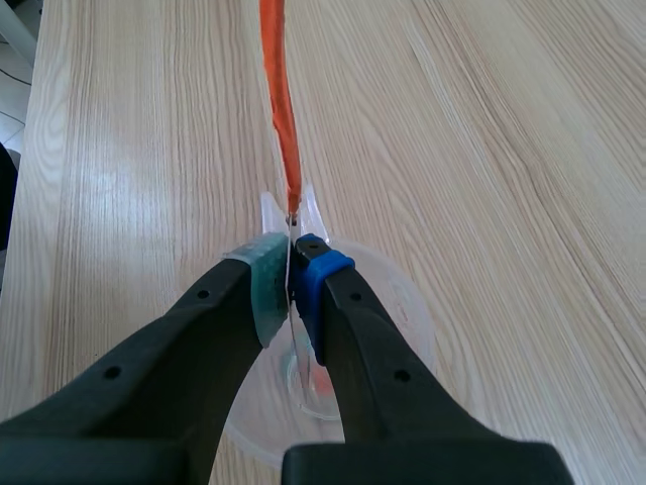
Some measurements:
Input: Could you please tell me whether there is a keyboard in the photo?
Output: No, there isn't.
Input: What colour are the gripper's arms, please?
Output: The gripper's arms are black.
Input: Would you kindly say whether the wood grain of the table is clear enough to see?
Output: Yes, the wood grain is clearly visible.
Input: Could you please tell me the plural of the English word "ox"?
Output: Oxen
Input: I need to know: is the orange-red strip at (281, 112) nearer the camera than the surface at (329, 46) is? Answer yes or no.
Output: Yes
